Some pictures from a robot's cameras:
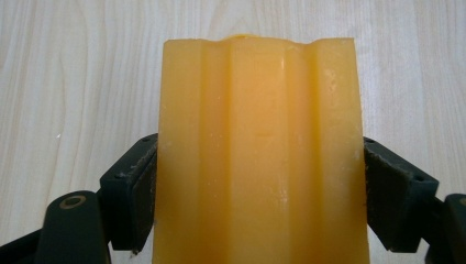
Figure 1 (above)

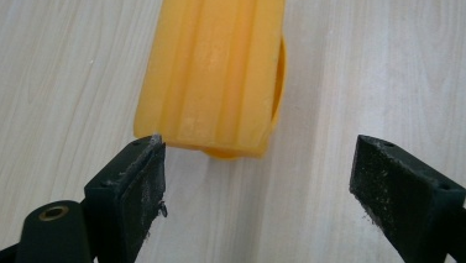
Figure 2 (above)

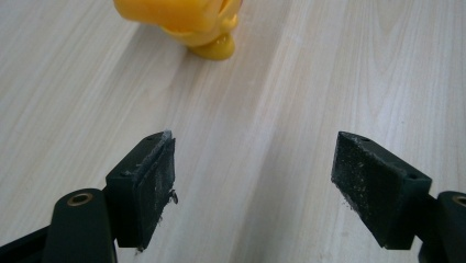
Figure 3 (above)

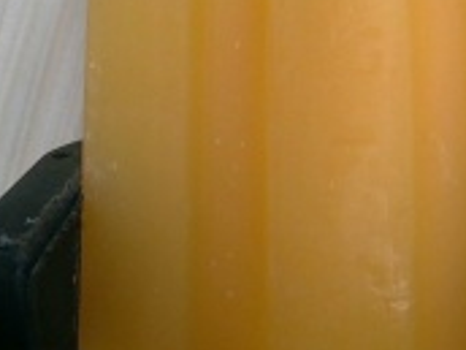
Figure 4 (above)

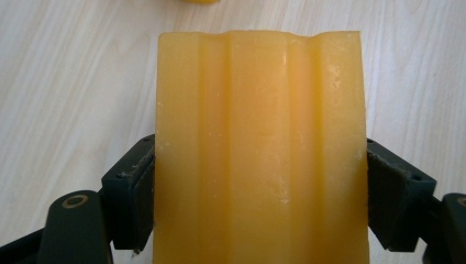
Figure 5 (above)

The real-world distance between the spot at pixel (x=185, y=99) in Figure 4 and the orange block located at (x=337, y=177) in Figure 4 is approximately 2 cm.
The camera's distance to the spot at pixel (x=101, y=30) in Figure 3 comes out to 25 cm.
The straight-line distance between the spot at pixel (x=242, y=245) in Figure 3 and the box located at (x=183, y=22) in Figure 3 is 15 cm.
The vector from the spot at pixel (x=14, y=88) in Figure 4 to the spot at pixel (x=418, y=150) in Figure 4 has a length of 17 cm.
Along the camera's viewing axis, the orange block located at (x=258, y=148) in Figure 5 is 7 cm out.
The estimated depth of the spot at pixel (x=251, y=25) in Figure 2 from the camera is 14 cm.
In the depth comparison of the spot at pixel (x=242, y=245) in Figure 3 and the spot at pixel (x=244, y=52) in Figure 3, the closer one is the spot at pixel (x=242, y=245) in Figure 3.
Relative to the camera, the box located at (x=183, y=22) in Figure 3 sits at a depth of 15 cm.
